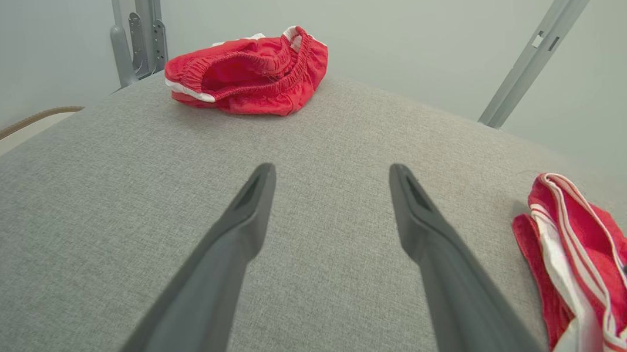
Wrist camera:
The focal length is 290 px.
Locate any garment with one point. (570, 249)
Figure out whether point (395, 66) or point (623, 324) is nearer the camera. I'd say point (623, 324).
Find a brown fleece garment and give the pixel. I can't find the brown fleece garment in this picture.
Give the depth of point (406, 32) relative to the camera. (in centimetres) Roughly 65.1 centimetres.
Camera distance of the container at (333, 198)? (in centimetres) I can't find the container in this picture.
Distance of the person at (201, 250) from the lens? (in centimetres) I can't see the person here.
